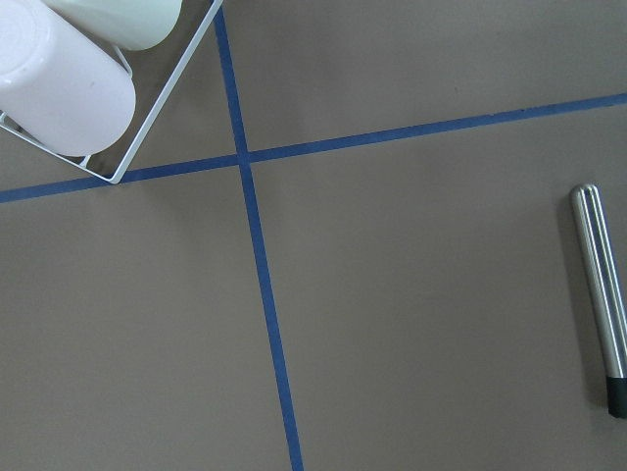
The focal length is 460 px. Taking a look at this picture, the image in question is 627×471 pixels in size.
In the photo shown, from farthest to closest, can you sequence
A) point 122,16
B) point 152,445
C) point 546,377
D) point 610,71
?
point 610,71
point 546,377
point 152,445
point 122,16

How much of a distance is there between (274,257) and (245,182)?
0.07 m

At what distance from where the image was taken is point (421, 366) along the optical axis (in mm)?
402

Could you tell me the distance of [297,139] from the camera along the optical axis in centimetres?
40.8

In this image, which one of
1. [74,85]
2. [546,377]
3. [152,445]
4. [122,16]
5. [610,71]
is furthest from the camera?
[610,71]

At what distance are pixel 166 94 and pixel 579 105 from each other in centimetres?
38.4

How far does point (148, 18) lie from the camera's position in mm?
299

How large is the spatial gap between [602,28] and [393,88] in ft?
0.72

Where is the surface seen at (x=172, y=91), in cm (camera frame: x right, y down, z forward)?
(-12.4, -12.9, 40.1)

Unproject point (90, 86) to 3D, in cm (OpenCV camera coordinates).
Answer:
(-13.1, -8.9, 26.7)

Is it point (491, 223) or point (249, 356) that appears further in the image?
point (491, 223)

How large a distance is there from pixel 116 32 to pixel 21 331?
0.826 ft

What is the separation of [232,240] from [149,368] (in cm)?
12.7

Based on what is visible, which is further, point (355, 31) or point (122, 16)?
point (355, 31)

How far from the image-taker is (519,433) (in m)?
0.41

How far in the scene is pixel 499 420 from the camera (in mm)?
404

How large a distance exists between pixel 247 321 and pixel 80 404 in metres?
0.15

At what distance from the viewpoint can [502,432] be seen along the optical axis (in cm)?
40.4

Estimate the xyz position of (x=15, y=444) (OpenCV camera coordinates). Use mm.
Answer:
(-244, 168, 369)

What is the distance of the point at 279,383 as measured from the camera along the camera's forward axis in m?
0.39

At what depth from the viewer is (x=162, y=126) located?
0.40m

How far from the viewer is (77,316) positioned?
1.248 ft
